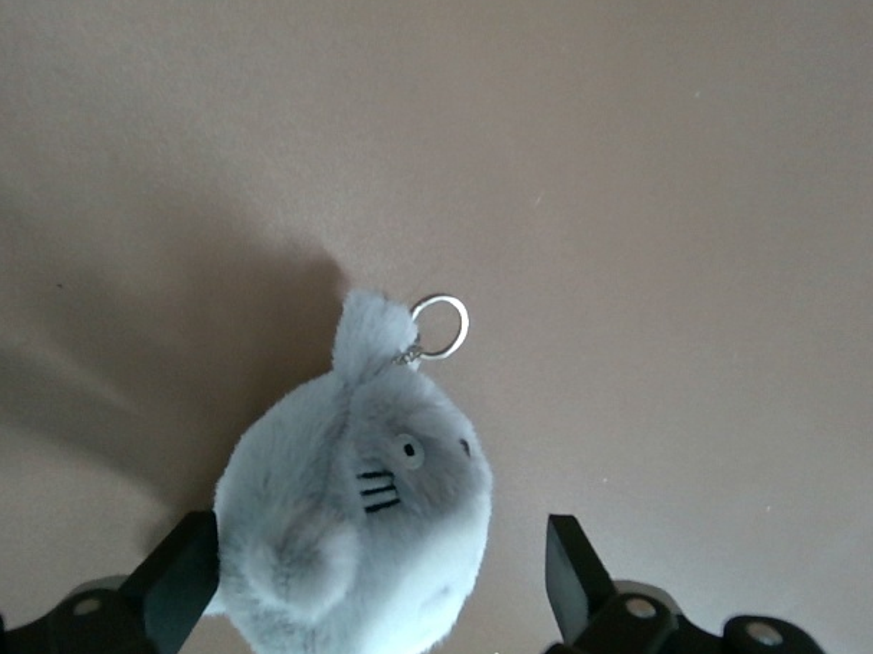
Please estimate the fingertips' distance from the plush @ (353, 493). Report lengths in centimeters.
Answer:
3.5 centimeters, roughly.
